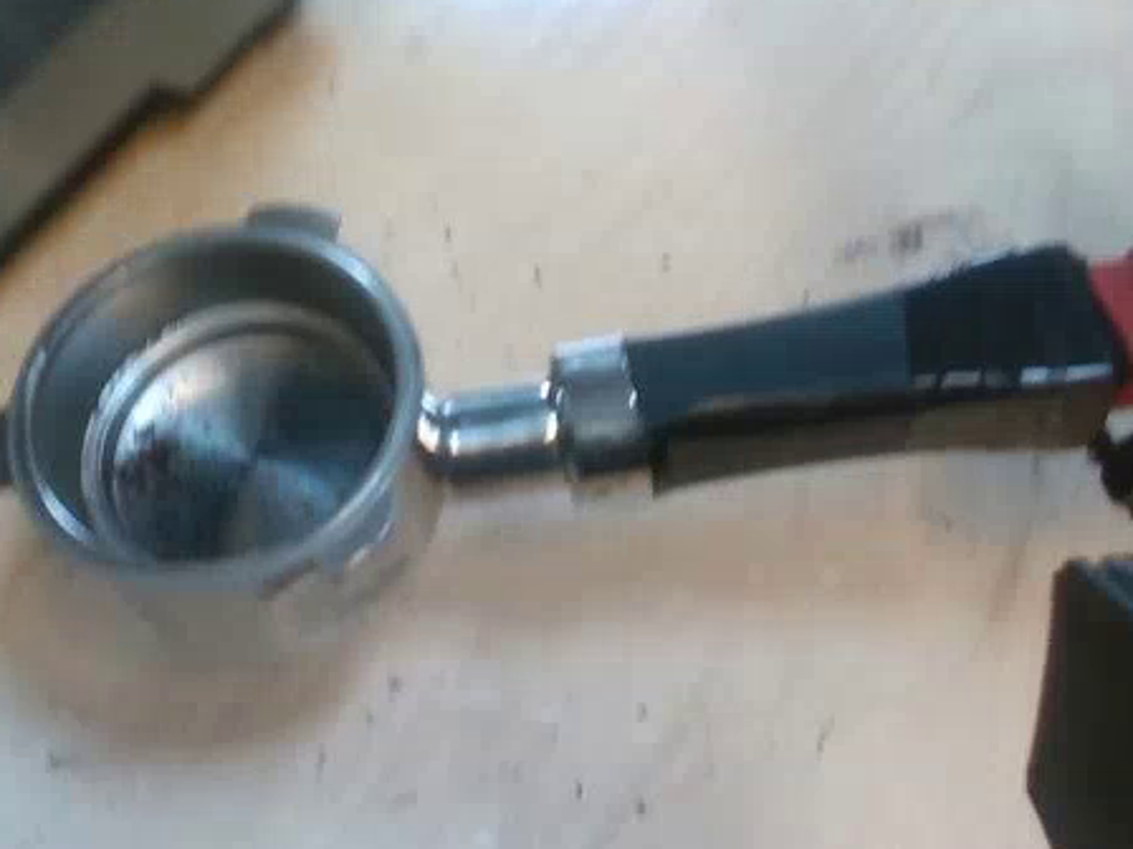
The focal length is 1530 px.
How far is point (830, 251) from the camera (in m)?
0.343
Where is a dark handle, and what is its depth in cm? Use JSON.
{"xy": [995, 355], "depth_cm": 22.9}
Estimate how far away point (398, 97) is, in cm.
35.7
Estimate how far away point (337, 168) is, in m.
0.343
